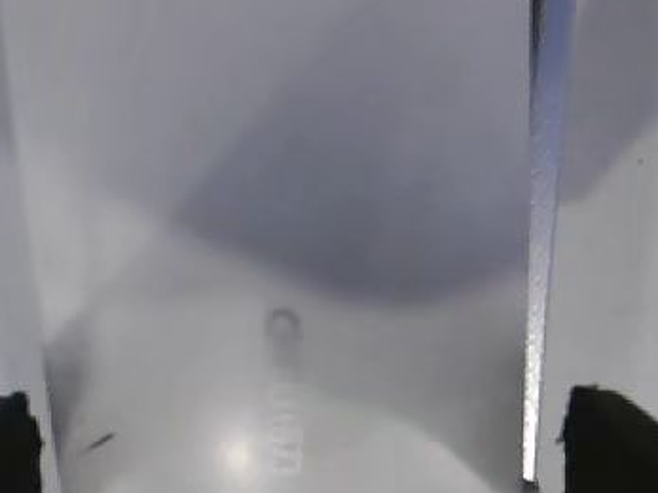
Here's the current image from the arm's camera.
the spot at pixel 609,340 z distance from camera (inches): 7
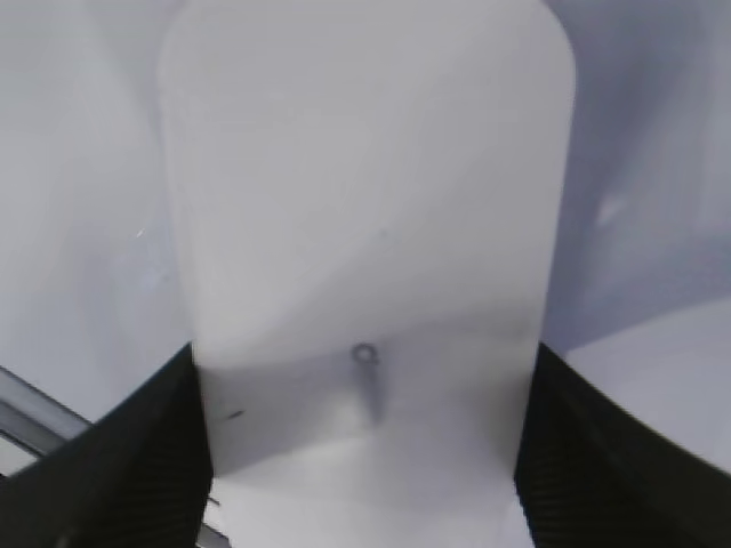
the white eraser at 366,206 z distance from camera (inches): 3
